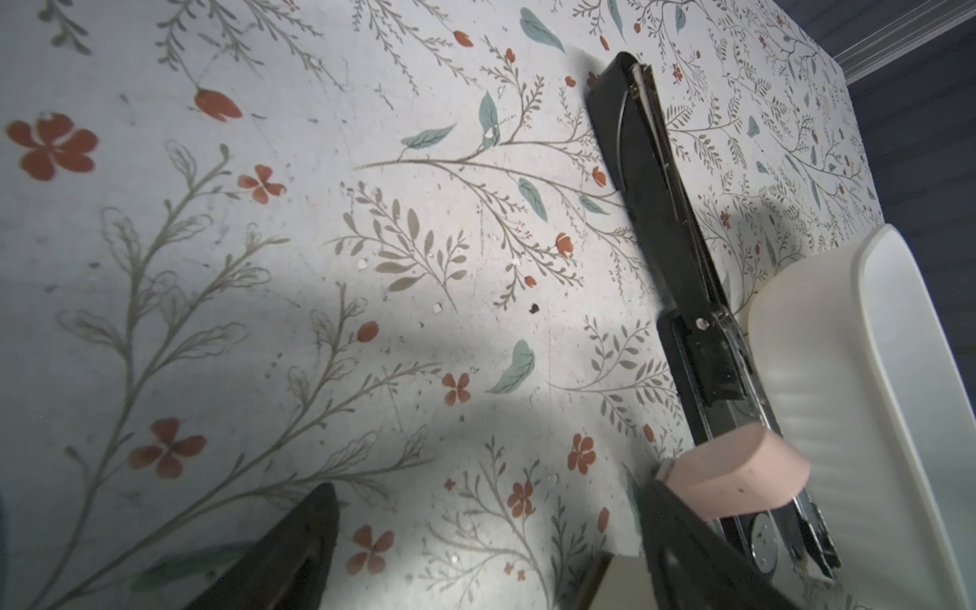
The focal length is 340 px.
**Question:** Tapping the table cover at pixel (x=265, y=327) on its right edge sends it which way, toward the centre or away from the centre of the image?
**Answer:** away from the centre

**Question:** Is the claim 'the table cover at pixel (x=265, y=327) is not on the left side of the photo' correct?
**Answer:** no

